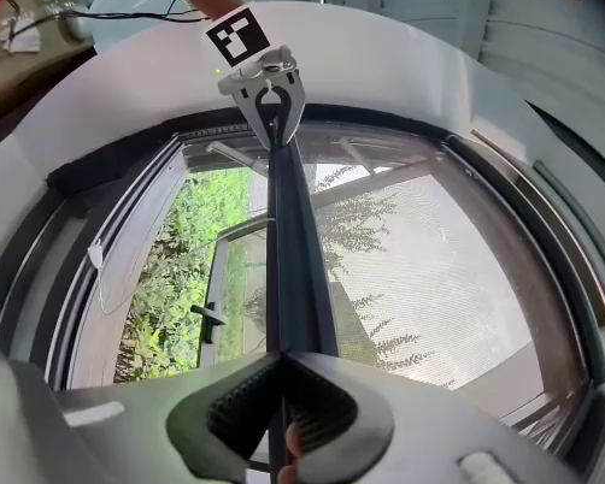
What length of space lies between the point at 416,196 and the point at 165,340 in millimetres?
827

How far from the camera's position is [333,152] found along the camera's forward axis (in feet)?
1.61

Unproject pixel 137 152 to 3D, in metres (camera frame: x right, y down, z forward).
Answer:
(-0.439, -0.262, 0.371)

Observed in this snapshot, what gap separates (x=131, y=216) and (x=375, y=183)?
60.1 centimetres

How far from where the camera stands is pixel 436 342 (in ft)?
0.92

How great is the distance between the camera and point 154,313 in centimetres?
37.0

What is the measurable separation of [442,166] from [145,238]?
775mm

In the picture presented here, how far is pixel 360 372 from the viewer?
0.07m

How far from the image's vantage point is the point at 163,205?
0.36 metres

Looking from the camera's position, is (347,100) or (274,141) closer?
(274,141)

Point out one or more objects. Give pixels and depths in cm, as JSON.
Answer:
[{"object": "bar", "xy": [297, 245], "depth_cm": 14.0}]

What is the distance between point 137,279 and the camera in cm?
25.5

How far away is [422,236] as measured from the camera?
417 millimetres

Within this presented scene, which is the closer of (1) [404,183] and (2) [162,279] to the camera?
(2) [162,279]

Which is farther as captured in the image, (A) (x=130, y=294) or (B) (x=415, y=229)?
(B) (x=415, y=229)

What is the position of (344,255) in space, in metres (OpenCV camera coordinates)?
(0.105, 0.034, 0.459)

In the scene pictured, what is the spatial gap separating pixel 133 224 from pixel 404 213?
610 mm

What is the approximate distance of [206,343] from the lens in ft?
1.30
